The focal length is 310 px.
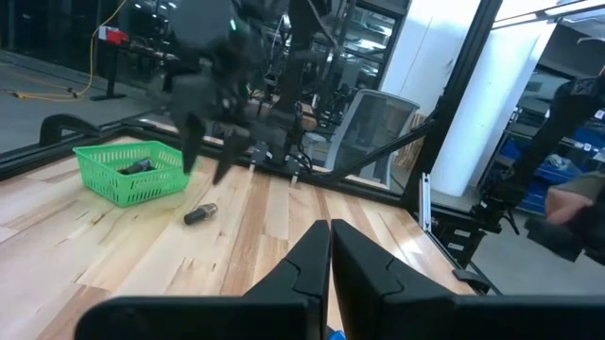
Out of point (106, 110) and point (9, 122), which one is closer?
point (9, 122)

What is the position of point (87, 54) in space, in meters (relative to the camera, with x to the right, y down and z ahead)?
(-2.704, -1.481, 3.767)

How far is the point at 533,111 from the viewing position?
154.88 inches

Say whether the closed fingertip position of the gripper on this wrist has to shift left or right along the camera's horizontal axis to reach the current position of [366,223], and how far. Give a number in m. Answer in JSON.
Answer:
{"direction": "right", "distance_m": 0.120}

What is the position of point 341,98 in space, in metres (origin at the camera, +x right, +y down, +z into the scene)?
(0.406, -0.812, 3.343)

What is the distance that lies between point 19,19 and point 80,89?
104.1 cm

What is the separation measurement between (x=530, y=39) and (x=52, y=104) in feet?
17.288

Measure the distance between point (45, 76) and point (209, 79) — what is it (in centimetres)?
479.2

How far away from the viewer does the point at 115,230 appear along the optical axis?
0.386m

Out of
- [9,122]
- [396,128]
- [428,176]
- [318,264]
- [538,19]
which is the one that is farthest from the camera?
[538,19]

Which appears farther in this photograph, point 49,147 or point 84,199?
point 49,147

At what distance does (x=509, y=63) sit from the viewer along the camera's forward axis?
337.0cm

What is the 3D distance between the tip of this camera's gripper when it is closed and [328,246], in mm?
30

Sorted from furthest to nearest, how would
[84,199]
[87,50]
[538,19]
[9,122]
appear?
1. [87,50]
2. [538,19]
3. [9,122]
4. [84,199]

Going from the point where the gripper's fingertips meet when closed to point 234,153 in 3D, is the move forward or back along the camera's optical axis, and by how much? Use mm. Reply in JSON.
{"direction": "forward", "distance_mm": 297}

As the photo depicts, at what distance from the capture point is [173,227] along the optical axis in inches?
17.00

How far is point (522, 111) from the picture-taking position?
12.976 ft

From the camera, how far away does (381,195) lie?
0.802 metres

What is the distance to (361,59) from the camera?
355.5 cm

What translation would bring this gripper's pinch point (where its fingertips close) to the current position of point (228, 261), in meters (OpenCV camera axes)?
(-0.110, 0.096, 0.289)

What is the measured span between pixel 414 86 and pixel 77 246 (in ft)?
12.343

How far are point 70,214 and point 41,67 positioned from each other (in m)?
4.743

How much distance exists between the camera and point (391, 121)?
1862mm

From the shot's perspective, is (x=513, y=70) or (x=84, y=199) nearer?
(x=84, y=199)

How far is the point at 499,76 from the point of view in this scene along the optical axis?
340.8 centimetres

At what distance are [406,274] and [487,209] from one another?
3.050 feet

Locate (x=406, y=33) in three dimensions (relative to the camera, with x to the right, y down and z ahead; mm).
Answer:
(1168, -1593, 3469)
